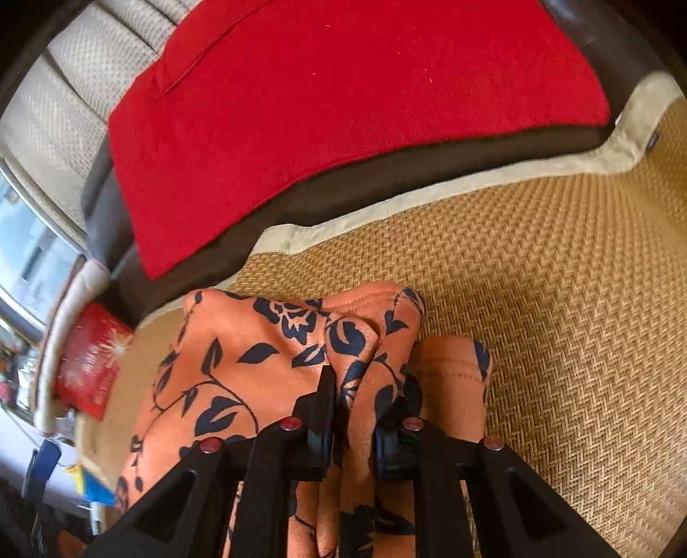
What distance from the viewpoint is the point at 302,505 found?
89 millimetres

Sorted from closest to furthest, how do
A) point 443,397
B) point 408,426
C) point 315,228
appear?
point 408,426 < point 443,397 < point 315,228

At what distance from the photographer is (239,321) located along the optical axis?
0.170 metres

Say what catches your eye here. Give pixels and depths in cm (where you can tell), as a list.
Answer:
- orange garment (257, 364): 15.0 cm
- mat (557, 300)
- red box (90, 364)

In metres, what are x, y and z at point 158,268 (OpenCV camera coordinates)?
(-0.398, -0.068, 0.453)

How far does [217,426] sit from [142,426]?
73 millimetres

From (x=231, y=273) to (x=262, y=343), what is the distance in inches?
12.73

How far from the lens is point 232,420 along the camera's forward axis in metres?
0.130

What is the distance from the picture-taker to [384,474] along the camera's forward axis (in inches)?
2.78

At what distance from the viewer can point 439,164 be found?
268 millimetres

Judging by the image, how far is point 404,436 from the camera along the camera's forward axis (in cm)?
7.8

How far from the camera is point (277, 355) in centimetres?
15.1

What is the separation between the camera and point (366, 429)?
0.086 m

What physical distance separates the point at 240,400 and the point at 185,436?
0.042 m

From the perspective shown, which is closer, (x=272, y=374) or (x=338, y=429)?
(x=338, y=429)

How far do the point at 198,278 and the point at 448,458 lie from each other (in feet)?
1.679

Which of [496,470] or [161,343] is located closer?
[496,470]

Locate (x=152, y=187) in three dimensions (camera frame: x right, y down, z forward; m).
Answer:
(-0.345, -0.200, 0.343)
